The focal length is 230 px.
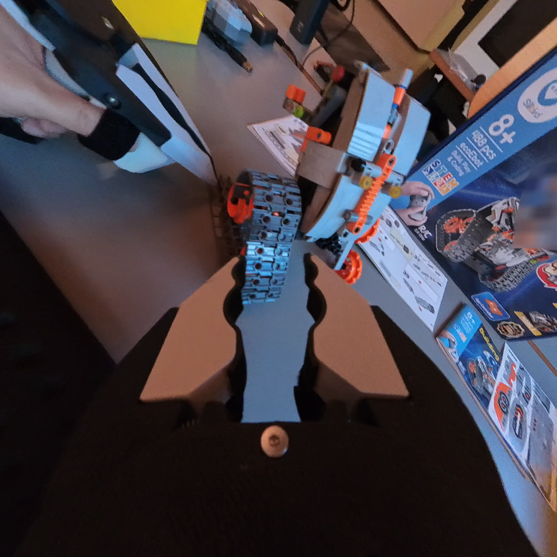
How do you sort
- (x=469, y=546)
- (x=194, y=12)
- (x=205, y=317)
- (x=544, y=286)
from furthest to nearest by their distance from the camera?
(x=544, y=286)
(x=194, y=12)
(x=205, y=317)
(x=469, y=546)

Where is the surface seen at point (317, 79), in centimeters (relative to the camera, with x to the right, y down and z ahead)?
(7.9, -40.4, 47.4)

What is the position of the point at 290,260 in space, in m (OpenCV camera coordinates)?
(0.013, -0.020, 0.252)

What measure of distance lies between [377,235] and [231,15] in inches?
14.64

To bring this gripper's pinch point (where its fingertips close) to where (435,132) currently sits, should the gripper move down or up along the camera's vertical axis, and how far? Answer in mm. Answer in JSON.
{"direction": "up", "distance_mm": 1038}

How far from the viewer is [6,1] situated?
0.106m

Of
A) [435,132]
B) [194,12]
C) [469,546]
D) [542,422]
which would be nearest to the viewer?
[469,546]

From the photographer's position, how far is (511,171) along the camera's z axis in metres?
0.287

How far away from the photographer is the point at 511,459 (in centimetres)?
28.4

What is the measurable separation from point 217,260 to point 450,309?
35.6 centimetres

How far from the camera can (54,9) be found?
0.365 ft

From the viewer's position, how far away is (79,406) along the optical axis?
0.121 metres

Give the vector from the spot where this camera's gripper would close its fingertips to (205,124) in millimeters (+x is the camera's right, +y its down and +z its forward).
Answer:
(-85, -170, 124)

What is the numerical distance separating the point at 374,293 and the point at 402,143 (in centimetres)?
18.0

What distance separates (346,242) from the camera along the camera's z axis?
196 millimetres

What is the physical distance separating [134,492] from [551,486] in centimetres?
50.1

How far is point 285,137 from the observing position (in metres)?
0.337

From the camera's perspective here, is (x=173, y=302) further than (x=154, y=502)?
Yes

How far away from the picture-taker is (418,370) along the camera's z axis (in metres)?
0.069

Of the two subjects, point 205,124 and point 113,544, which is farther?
point 205,124

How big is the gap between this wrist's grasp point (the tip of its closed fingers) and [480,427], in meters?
0.338

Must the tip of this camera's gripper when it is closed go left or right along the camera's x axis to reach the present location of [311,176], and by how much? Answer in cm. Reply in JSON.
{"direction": "right", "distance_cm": 2.5}

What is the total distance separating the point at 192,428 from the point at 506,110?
0.417 metres

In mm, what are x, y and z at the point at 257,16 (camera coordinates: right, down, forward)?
(-36, -452, 404)

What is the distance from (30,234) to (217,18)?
0.392 meters

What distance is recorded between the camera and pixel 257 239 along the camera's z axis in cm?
15.9

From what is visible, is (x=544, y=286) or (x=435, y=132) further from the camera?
(x=435, y=132)
